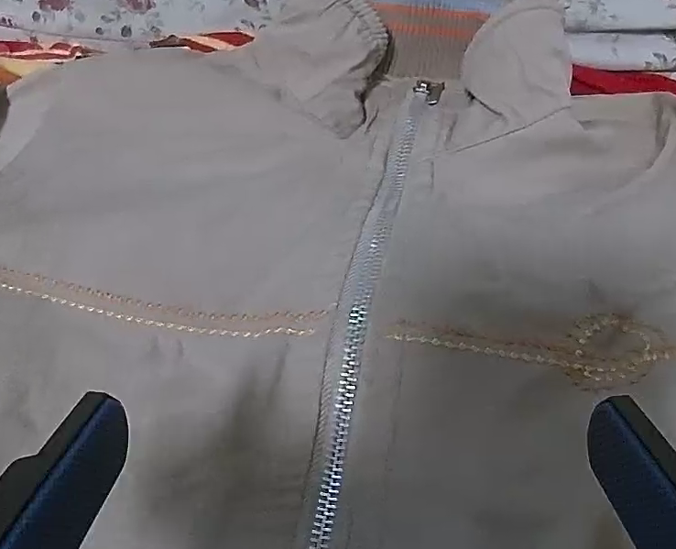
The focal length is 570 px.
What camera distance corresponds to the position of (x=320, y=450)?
0.158 metres

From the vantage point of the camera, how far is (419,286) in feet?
0.625

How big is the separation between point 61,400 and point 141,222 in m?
0.081

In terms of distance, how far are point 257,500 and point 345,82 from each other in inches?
7.56

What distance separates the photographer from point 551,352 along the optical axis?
17.0 cm

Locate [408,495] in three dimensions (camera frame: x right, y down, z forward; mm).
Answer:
(19, 61, 147)

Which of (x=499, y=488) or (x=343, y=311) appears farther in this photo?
(x=343, y=311)

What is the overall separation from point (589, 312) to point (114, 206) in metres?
0.189

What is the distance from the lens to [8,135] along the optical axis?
264 mm

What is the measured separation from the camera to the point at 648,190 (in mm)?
214

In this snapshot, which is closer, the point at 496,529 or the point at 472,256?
the point at 496,529

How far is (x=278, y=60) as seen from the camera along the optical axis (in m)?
0.272

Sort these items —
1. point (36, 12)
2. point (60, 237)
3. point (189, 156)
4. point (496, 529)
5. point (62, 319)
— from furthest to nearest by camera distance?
point (36, 12) > point (189, 156) > point (60, 237) > point (62, 319) > point (496, 529)

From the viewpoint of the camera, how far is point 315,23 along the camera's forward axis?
27.1 cm

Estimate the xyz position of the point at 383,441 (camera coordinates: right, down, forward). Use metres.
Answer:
(0.013, 0.048, 0.158)

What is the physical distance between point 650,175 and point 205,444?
209mm

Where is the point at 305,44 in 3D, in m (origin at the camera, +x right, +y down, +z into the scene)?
(-0.017, -0.116, 0.269)

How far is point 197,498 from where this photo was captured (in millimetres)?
149

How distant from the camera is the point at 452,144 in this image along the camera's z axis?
0.242 m

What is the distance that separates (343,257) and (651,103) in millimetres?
183

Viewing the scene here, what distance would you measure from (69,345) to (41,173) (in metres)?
0.104

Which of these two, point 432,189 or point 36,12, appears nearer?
point 432,189

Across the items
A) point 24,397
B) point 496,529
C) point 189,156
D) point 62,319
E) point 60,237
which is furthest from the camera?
point 189,156
